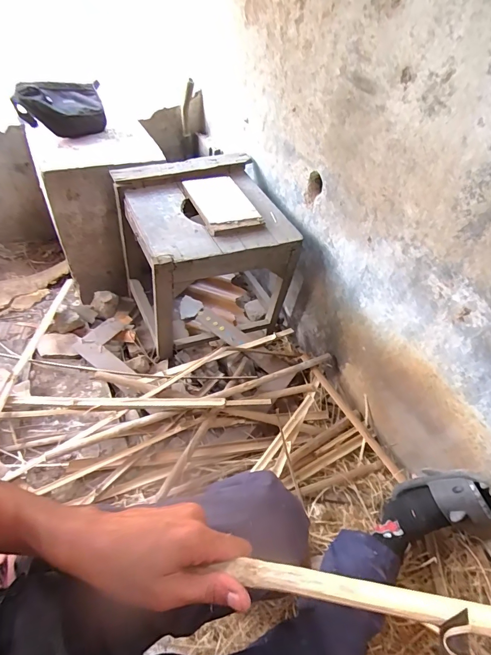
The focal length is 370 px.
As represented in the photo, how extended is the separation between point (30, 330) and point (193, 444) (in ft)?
2.246

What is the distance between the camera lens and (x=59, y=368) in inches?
44.12

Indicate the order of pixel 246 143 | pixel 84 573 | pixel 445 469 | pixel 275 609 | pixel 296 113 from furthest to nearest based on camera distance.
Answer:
pixel 246 143 → pixel 296 113 → pixel 445 469 → pixel 275 609 → pixel 84 573

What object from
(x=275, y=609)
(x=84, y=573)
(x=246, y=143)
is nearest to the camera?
(x=84, y=573)

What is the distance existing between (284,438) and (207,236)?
583mm

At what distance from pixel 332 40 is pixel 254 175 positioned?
1.488ft

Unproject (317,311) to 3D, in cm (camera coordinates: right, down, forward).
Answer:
(22.6, -5.1, 115.2)

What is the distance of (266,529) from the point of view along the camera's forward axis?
1.337 feet

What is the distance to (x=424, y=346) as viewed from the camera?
84.7cm

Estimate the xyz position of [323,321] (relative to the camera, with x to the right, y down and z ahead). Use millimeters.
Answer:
(243, -19, 1138)

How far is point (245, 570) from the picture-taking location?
0.290m

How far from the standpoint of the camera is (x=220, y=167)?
1.183 metres

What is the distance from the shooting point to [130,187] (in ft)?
3.508

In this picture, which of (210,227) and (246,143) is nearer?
(210,227)

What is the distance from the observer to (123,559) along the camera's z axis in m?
0.291

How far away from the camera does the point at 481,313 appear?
2.289 ft

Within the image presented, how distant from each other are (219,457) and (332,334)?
1.614 ft

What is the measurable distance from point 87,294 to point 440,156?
3.933 feet

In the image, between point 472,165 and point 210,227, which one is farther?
point 210,227

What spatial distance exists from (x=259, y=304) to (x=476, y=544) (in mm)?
939

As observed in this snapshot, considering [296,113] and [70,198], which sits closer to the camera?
[296,113]

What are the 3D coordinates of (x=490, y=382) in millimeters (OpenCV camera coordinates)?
(482, 109, 722)

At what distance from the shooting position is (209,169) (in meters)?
1.159
